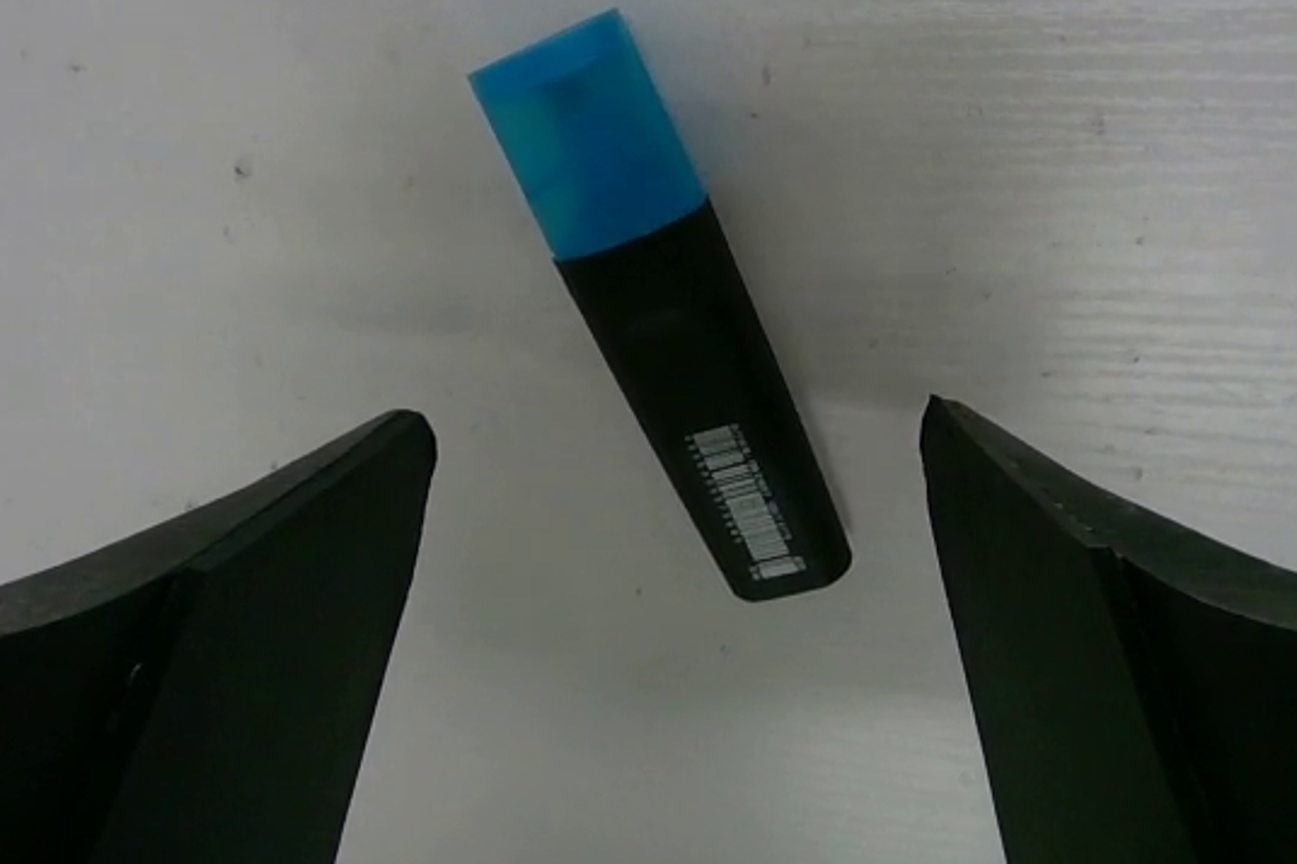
The physical width of the blue-capped marker seen at [572, 102] comes out to 2.5 centimeters.
The estimated depth of the blue-capped marker seen at [572, 102] from the camera is 14.1 centimeters.
The span of the blue-capped marker seen at [572, 102] along its longest direction is 10.3 centimeters.
